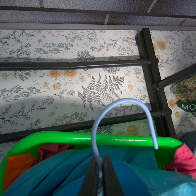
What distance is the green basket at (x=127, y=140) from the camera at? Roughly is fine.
22 cm
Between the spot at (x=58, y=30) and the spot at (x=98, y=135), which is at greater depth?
the spot at (x=58, y=30)
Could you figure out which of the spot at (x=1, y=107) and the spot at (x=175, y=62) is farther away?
the spot at (x=175, y=62)
